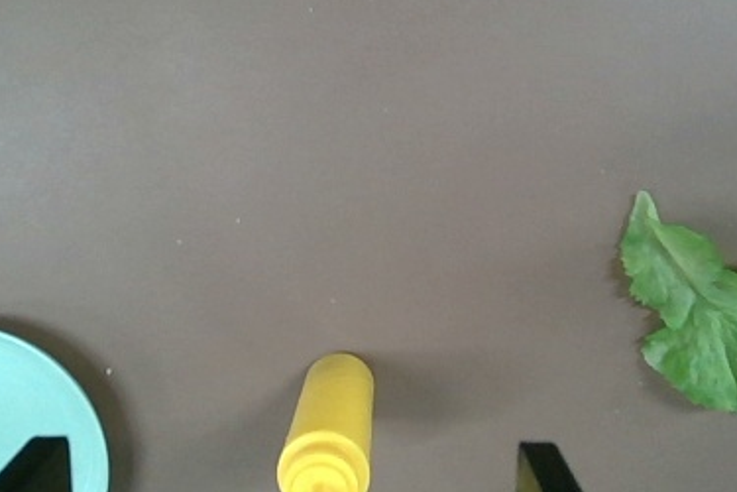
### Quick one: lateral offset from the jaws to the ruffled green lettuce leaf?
Roughly 10.3 inches right for the ruffled green lettuce leaf.

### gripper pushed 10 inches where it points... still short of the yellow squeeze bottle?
no

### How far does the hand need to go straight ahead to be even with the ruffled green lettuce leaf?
12.7 inches from the fingertips.

